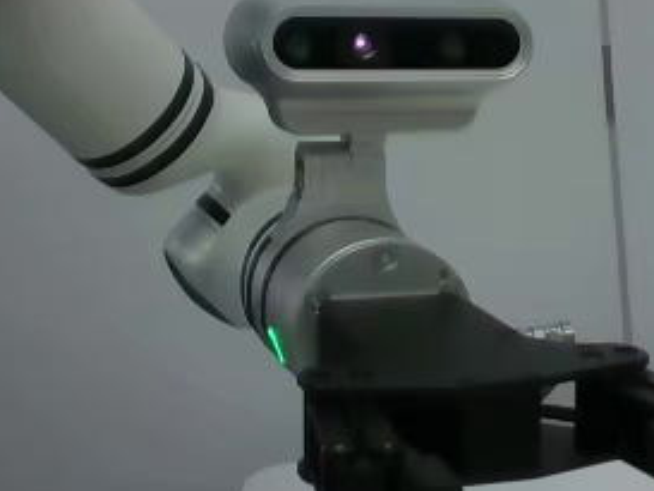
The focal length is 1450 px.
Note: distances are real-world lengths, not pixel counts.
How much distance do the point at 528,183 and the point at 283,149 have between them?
31.0 cm

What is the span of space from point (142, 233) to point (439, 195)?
17.3 centimetres

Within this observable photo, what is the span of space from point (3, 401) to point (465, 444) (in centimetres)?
53.5

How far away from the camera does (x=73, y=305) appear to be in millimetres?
855

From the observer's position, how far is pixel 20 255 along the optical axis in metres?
0.849

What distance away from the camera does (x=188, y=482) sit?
88.0cm

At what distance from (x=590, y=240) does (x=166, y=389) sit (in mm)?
265

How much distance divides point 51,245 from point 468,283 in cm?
24.2

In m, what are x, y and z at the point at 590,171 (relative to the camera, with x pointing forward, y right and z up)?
(0.841, 0.154, 0.043)

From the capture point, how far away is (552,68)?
827 millimetres

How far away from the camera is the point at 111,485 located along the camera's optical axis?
88.1cm

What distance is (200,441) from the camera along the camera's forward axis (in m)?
0.873

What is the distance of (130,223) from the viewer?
0.842m

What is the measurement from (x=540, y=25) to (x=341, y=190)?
1.210 feet

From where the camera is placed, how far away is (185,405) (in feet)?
2.848

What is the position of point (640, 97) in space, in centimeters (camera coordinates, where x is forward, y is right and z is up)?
(83.0, 18.2, 8.6)

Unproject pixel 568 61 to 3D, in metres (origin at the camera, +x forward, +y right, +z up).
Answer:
(0.826, 0.139, 0.107)

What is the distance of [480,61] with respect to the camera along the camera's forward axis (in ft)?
1.461
